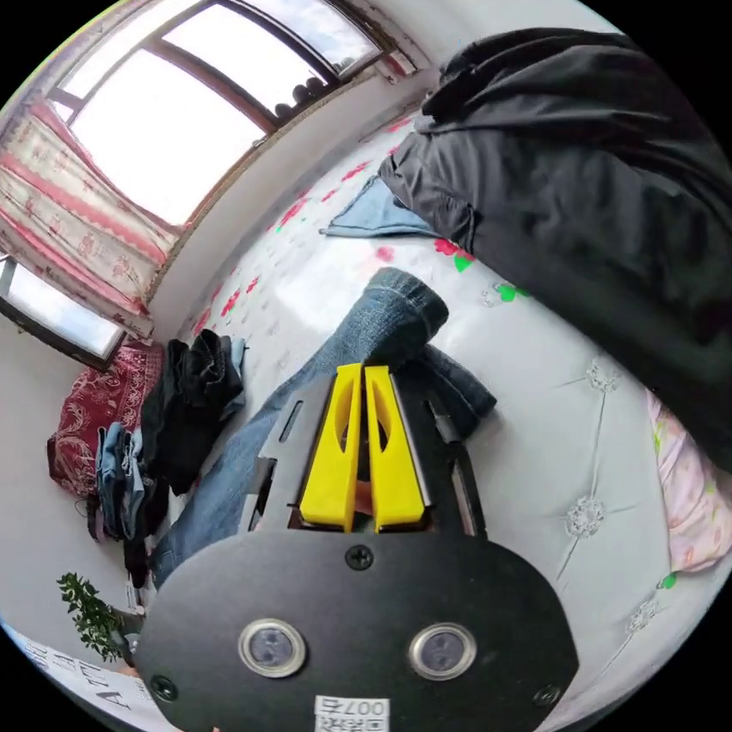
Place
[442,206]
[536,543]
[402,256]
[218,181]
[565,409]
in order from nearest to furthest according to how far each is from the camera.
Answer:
[536,543] → [565,409] → [442,206] → [402,256] → [218,181]

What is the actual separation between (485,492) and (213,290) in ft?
5.266

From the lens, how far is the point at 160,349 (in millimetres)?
1330

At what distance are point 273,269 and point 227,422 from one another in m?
0.523

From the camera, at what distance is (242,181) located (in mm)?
1033

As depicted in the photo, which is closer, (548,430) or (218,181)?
(548,430)

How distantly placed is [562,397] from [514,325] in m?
0.088

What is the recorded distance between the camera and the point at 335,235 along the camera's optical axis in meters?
0.572

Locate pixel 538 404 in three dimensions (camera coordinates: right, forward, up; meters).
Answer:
(0.150, 0.178, -0.032)

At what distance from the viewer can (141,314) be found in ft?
3.619

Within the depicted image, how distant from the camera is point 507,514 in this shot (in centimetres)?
15.3

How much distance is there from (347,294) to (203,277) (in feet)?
4.554

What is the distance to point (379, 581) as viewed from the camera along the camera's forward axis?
3.9 centimetres

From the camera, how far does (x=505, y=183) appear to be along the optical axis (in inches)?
6.53

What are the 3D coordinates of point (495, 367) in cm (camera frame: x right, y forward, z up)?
(12.5, 21.7, -0.1)

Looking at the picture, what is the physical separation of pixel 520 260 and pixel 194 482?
2.430 ft

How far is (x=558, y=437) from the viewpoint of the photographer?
157 millimetres

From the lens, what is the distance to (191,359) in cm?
41.9

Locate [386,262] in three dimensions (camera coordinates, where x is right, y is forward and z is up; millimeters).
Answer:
(36, 390, 175)

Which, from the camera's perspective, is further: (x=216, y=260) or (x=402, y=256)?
(x=216, y=260)

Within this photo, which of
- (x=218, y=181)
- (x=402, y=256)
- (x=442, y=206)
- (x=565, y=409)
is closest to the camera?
(x=565, y=409)

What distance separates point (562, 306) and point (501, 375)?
0.085 metres

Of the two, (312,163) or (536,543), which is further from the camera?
(312,163)
